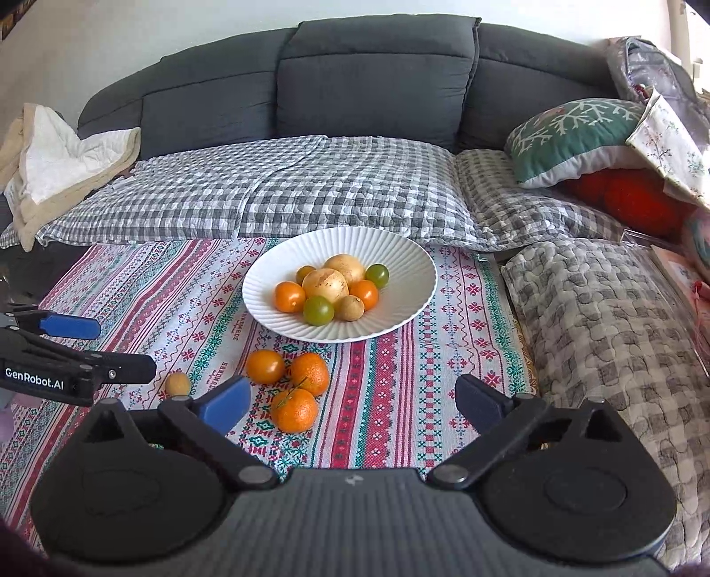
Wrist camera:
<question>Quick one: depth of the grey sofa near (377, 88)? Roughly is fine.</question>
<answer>approximately 77 cm</answer>
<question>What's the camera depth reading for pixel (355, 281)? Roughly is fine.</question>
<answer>approximately 36 cm</answer>
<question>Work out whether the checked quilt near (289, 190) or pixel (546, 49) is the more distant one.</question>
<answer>pixel (546, 49)</answer>
